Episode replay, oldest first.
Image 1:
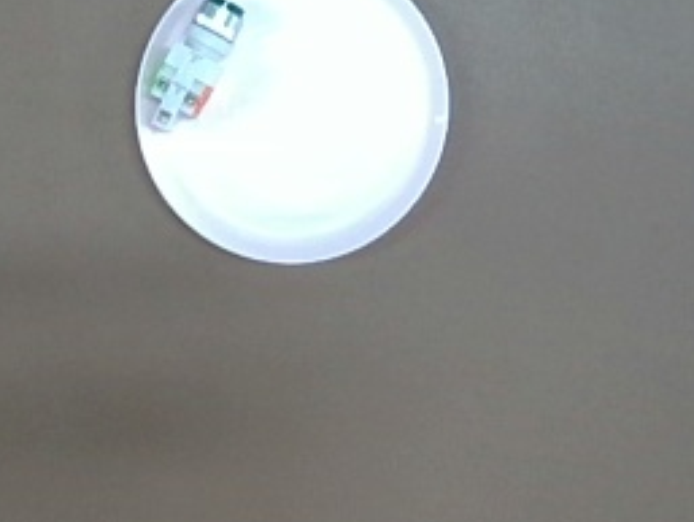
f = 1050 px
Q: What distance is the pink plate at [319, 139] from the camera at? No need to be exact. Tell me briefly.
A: The pink plate at [319, 139] sits 64 cm from the camera.
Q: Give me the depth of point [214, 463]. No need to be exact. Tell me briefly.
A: In camera coordinates, point [214, 463] has a depth of 66 cm.
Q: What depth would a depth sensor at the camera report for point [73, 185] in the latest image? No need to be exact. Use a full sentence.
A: The distance between the lens and point [73, 185] in the latest image is 63 cm.
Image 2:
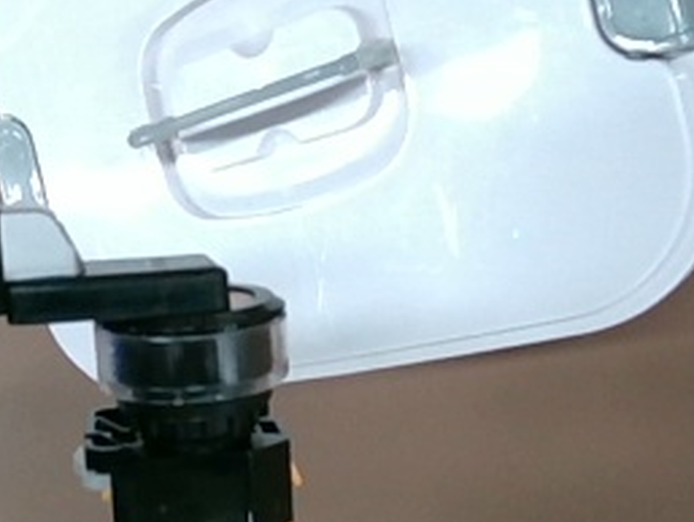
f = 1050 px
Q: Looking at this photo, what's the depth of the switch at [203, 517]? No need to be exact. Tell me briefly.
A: The camera depth at the switch at [203, 517] is 20 cm.
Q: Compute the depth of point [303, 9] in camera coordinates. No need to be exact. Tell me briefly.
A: Point [303, 9] sits 42 cm from the camera.
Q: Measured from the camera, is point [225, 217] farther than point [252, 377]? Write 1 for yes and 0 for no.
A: 1
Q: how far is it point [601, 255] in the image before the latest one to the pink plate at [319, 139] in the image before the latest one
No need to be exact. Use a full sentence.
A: The distance of point [601, 255] in the image before the latest one from the pink plate at [319, 139] in the image before the latest one is about 19 cm.
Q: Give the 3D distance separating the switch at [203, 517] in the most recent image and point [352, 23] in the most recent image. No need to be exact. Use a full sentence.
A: The vector from the switch at [203, 517] in the most recent image to point [352, 23] in the most recent image has a length of 25 cm.
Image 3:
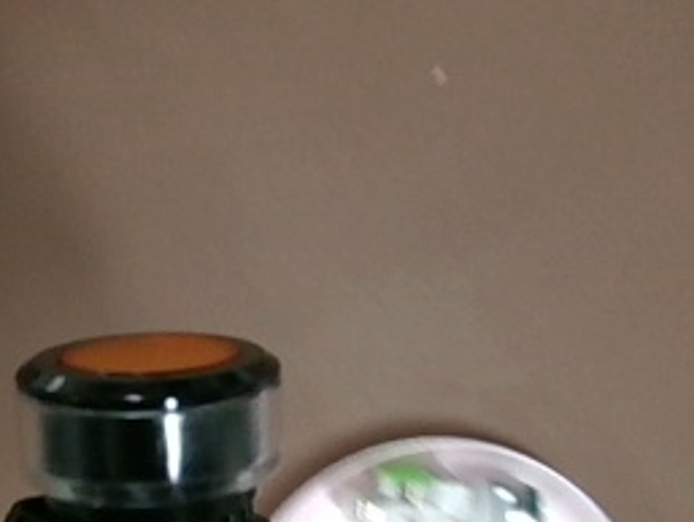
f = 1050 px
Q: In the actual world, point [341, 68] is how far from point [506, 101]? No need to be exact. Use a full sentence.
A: A straight line from point [341, 68] to point [506, 101] would be 8 cm long.
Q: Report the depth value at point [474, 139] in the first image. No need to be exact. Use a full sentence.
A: Point [474, 139] in the first image sits 64 cm from the camera.
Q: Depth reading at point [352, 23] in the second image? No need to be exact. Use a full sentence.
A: The camera depth at point [352, 23] in the second image is 41 cm.
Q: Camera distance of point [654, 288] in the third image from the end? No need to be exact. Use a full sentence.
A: The camera is separated from point [654, 288] in the third image from the end by 66 cm.
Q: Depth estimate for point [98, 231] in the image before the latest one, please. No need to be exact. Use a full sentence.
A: Point [98, 231] in the image before the latest one sits 49 cm from the camera.
